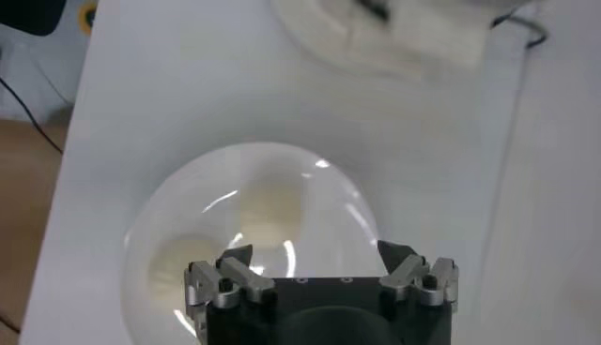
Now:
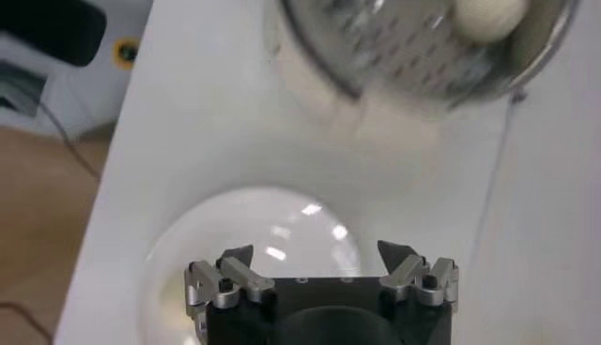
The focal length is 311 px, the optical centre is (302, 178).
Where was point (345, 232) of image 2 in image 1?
[352, 194]
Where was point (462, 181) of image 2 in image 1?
[476, 136]
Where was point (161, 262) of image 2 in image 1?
[139, 235]
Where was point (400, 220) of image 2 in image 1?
[411, 181]
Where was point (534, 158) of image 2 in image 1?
[551, 110]
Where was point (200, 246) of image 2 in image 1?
[185, 215]
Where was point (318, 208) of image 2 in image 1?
[320, 165]
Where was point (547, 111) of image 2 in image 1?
[565, 57]
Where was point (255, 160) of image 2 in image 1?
[246, 115]
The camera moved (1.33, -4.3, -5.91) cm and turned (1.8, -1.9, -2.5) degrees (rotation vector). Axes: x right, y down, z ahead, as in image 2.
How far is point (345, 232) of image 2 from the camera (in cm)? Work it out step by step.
In image 1: (352, 194)
Lens distortion: small
Corrected for the turn = (352, 194) rotated by (-1.8, 1.9, 2.5) degrees = (362, 206)
Shift in y = 206 − 232 = -26 px
Pixels from centre = 206 − 178 = 28 px
Depth = (focal length × move down − pixels from centre × move ahead) / shift = (311 × (-4.3) − 28 × (-5.91)) / (-26) = (-1337.3 − (-165.48)) / (-26) = -1171.82 / (-26) = 45.1 cm
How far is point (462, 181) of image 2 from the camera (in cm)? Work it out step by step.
In image 1: (476, 136)
Lens distortion: small
Corrected for the turn = (476, 136) rotated by (-1.8, 1.9, 2.5) degrees = (491, 153)
Shift in x = 491 − 462 = 29 px
Pixels from centre = 491 − 302 = 189 px
Depth = (focal length × move right − pixels from centre × move ahead) / shift = (311 × 1.33 − 189 × (-5.91)) / 29 = (413.63 − (-1116.99)) / 29 = 1530.62 / 29 = 52.8 cm
